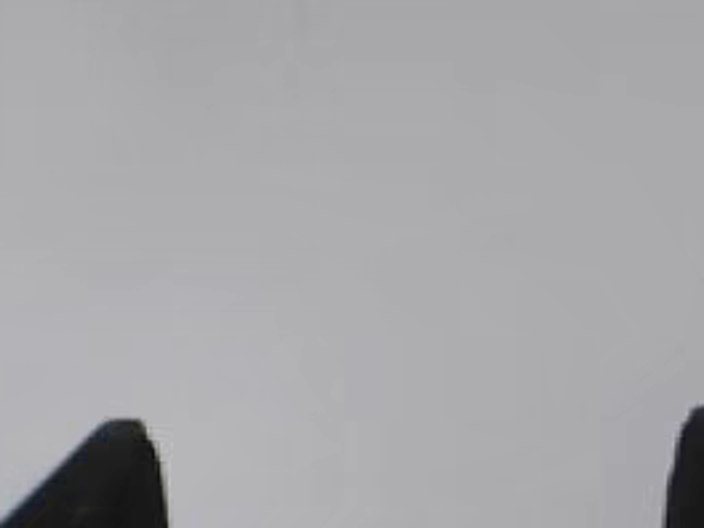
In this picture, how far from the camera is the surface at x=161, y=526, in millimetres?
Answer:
120 mm
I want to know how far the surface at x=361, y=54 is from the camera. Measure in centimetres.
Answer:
43.4 cm
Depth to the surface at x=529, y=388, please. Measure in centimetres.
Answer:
36.6 cm
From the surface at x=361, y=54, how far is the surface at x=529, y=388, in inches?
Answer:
5.2 in
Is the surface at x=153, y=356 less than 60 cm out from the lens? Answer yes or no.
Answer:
Yes
